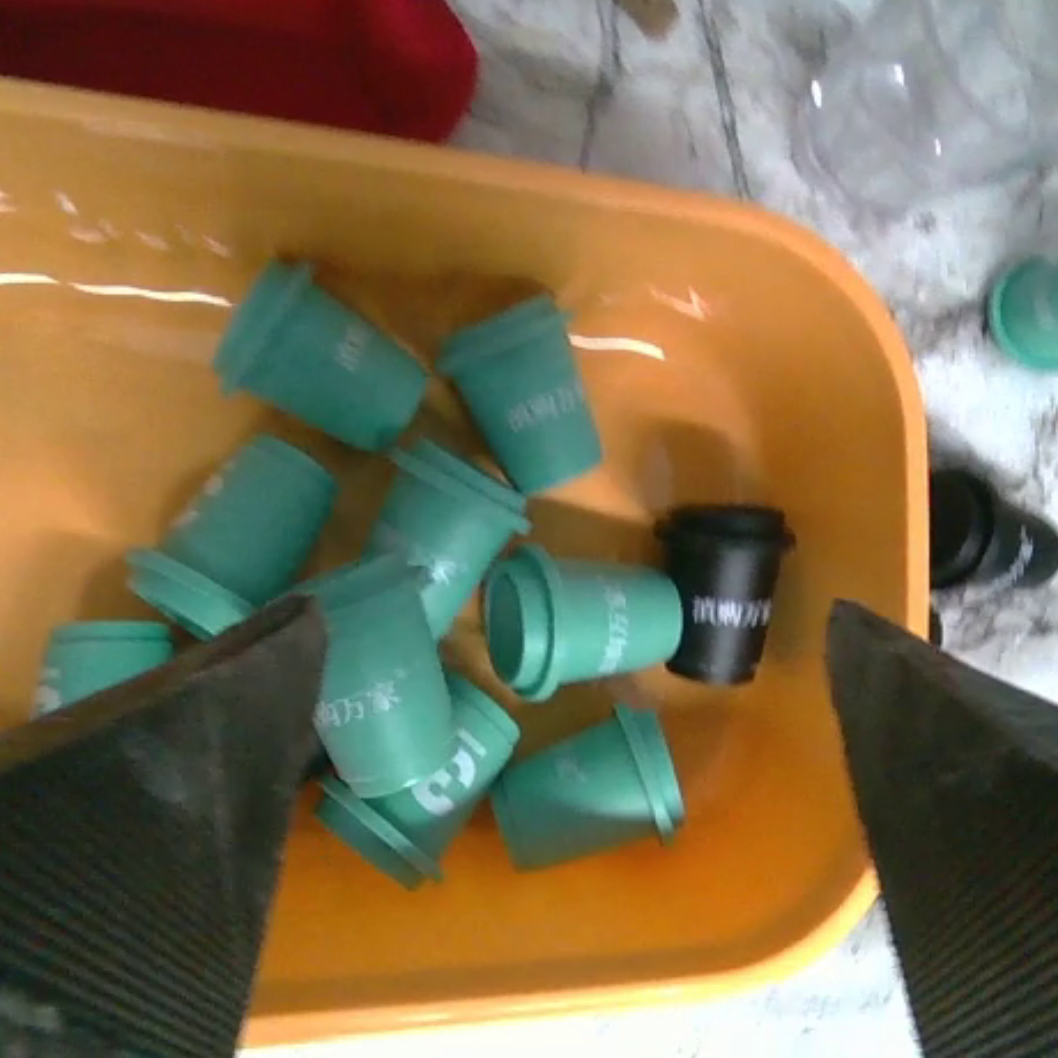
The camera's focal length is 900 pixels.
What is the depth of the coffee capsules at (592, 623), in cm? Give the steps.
Real span ~ 4.7 cm
Opposite edges: (486, 623), (681, 623)
Span in the image = 681 - 486 = 195 px
Distance = focal length * real span / span in the image = 900 * 4.7 / 195 = 21.7 cm
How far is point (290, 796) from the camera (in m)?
0.133
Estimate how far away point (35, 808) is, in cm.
7.0
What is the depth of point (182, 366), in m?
0.214
